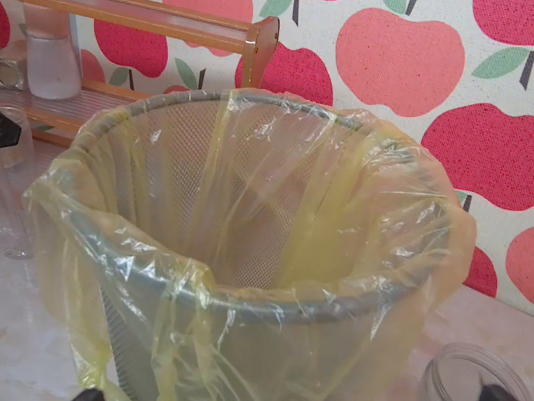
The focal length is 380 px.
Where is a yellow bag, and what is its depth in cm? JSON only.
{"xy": [255, 233], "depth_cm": 37.6}
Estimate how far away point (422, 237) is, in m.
0.219
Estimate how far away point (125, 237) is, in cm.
16.5
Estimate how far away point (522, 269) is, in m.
0.600
